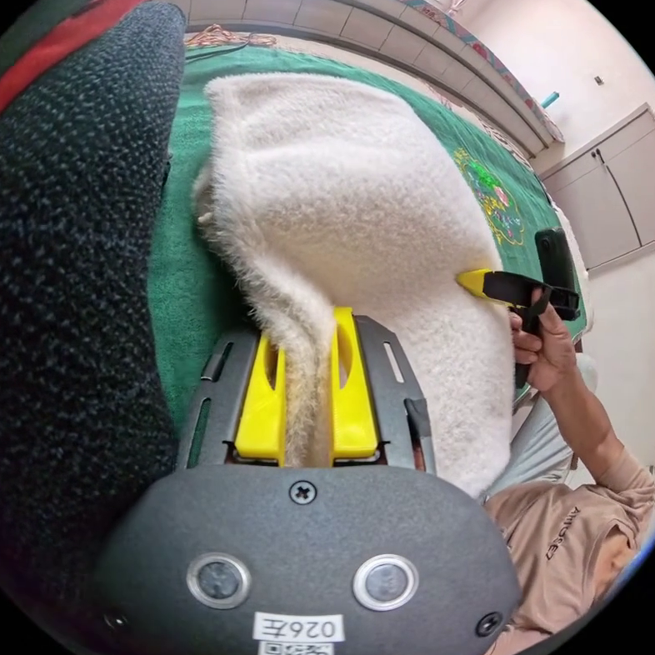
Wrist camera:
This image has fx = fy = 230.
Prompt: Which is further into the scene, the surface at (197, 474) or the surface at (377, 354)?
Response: surface at (377, 354)

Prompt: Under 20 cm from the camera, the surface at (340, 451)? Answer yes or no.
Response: Yes

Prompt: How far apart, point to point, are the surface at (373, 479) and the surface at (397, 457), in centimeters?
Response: 1.6

